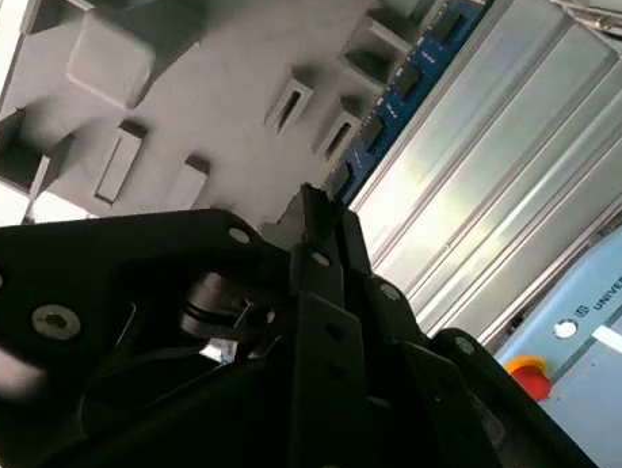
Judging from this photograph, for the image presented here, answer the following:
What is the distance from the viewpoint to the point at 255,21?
0.321 meters

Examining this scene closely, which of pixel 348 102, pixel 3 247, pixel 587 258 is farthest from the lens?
pixel 587 258

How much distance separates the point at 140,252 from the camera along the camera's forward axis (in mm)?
91

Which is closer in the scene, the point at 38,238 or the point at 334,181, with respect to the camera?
the point at 38,238

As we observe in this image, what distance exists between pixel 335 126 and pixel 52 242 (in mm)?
261

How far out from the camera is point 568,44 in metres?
0.339

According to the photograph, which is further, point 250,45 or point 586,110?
point 586,110

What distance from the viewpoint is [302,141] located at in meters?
0.355

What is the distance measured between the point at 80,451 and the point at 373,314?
0.072 metres

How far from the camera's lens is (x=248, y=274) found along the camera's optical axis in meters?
0.109

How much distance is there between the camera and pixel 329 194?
15.8 centimetres

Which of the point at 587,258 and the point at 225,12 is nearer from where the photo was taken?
the point at 225,12

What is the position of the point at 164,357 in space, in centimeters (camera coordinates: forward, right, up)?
(9.7, -2.7, -2.3)

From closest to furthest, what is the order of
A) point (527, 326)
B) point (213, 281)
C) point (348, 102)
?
point (213, 281) → point (348, 102) → point (527, 326)

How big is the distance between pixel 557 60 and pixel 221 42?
0.206 m

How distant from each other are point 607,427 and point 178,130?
42.7cm

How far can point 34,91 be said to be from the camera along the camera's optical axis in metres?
0.333

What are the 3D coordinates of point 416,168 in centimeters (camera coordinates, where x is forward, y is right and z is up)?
(37.2, 7.1, 4.4)

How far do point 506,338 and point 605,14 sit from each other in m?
0.252

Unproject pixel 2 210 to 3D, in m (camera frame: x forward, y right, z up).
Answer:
(0.379, -0.225, 0.017)

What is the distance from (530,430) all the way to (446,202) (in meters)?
0.294

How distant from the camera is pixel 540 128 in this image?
14.29 inches

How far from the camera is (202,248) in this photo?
0.332ft
